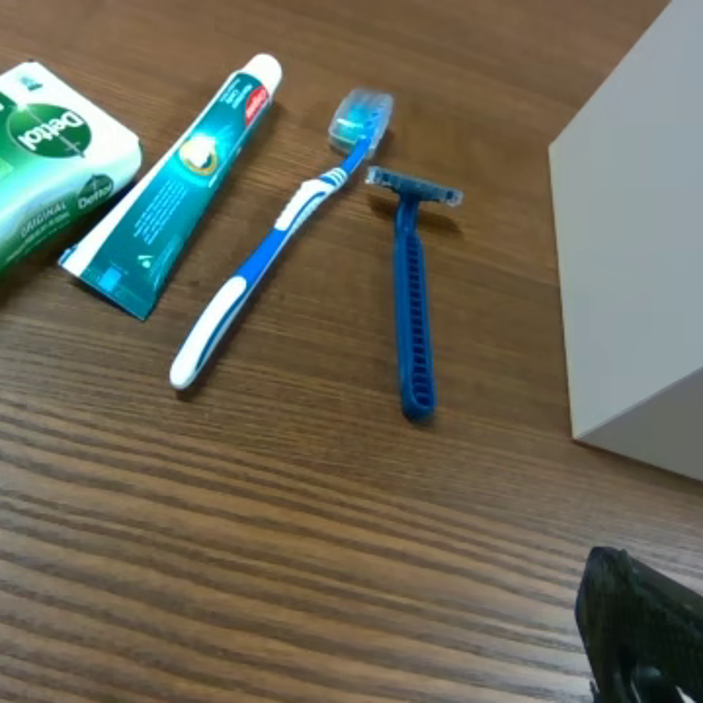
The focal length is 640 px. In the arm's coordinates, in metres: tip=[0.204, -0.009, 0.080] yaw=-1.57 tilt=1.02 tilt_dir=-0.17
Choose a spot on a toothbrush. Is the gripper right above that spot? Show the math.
Toothbrush: pixel (358, 127)
Spot straight below the gripper: (176, 647)
Error right in the picture ≈ 0.062 m
Error up in the picture ≈ 0.222 m
Picture right, in the arm's axes = (cos(yaw), sin(yaw)) = (cos(-1.57), sin(-1.57)) = (0.001, -1.000)
Picture up, in the arm's axes = (-sin(yaw), cos(yaw)) = (1.000, 0.001)
Move = error right × picture right + error up × picture up = 0.062 × (0.001, -1.000) + 0.222 × (1.000, 0.001) = (0.222, -0.062) m
New position = tip + move = (0.204, -0.009) + (0.222, -0.062) = (0.426, -0.071) m
Distance to move = √(0.222² + (-0.062)²) = 0.230 m
Lined up (within 0.02 m)? 0.230 ≥ 0.02, so no
